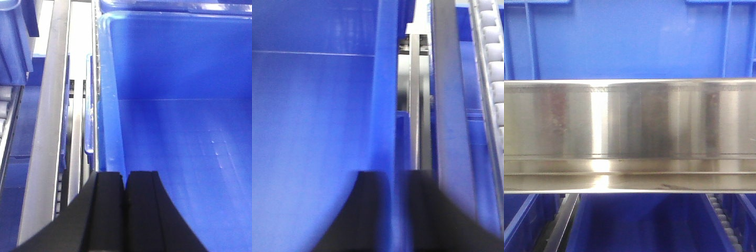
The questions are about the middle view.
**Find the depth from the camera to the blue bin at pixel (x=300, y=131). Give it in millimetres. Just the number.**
320

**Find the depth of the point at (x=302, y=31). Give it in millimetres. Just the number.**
323

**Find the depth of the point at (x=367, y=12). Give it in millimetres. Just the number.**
298

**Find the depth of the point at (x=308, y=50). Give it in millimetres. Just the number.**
358

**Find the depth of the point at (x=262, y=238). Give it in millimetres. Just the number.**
273

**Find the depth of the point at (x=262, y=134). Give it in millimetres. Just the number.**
319

